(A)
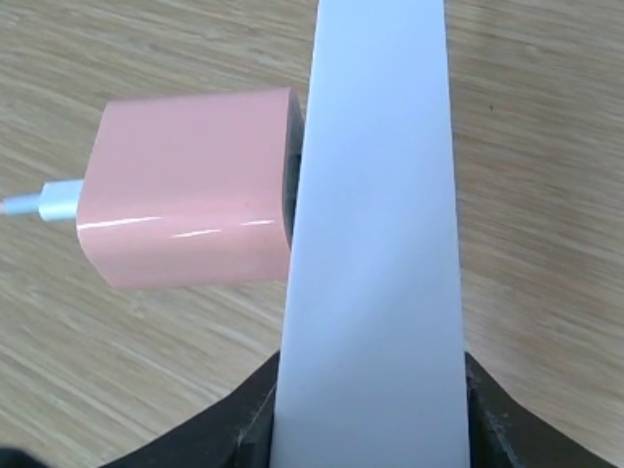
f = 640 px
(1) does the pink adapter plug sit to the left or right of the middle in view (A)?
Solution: left
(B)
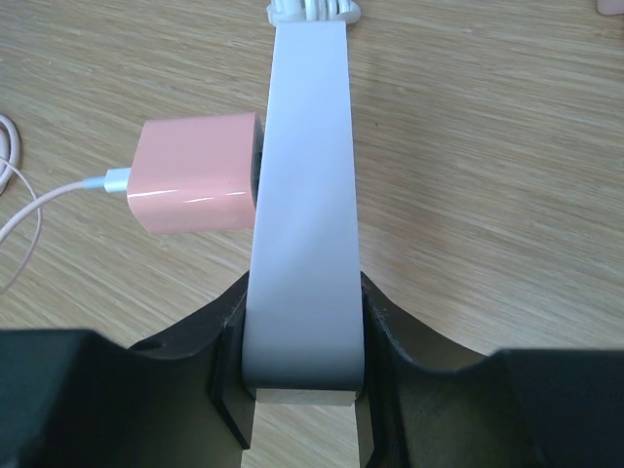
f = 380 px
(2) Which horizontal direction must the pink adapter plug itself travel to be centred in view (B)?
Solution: right
